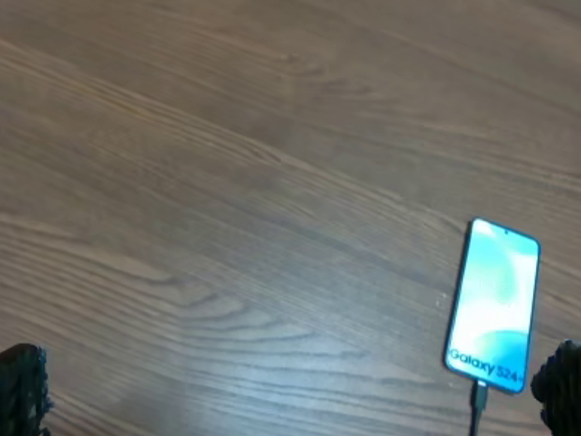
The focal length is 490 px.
Question: Find which of point 404,202 and point 99,348 lies farther from the camera.
1) point 404,202 2) point 99,348
Answer: 1) point 404,202

Question: Out of point 123,61 and point 348,430, which is closer in?
1) point 348,430 2) point 123,61
Answer: 1) point 348,430

Question: Checking: how far is point 53,182 from my camera right now?
1) 253 mm 2) 442 mm
Answer: 2) 442 mm

Question: I want to know how far point 123,61 is from point 85,227.
1) 189 mm 2) 95 mm
Answer: 1) 189 mm

Question: How far does the camera sit from point 85,227?
1) 647 mm 2) 288 mm 3) 432 mm 4) 969 mm
Answer: 3) 432 mm

